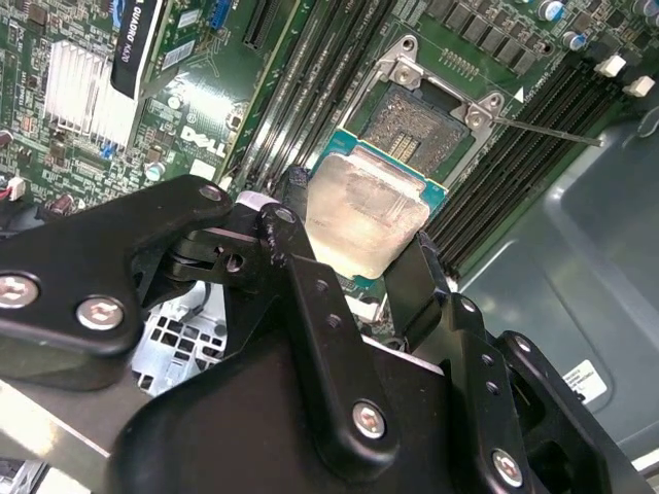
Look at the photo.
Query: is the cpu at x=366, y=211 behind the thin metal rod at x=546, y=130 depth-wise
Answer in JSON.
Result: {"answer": false}
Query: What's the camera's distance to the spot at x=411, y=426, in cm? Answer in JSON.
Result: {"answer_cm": 7.4}
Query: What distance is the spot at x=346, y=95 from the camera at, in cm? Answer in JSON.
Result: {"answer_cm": 21.3}
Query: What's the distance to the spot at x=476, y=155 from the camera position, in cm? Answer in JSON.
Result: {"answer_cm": 23.2}
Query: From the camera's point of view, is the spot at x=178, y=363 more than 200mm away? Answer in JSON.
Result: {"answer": true}
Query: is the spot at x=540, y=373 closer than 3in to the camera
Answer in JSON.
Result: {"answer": false}
